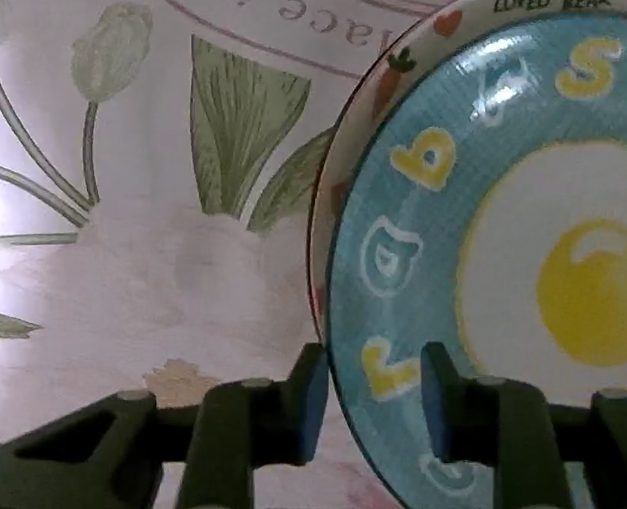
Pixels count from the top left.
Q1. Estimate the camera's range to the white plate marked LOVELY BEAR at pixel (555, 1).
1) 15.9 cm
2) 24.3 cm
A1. 1

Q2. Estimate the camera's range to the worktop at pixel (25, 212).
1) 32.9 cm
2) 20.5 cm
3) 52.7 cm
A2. 2

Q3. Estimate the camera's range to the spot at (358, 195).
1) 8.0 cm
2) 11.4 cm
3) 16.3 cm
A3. 3

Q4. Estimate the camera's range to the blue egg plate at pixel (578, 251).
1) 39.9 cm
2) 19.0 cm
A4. 2

